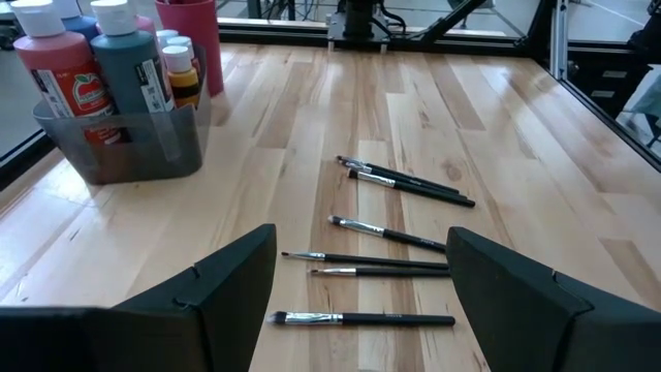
Determine the axial distance between the fingertips and the dark handle located at <354, 319>. -> 10.0 centimetres
Up or down in the image to point at the dark handle located at <354, 319>? -> Down
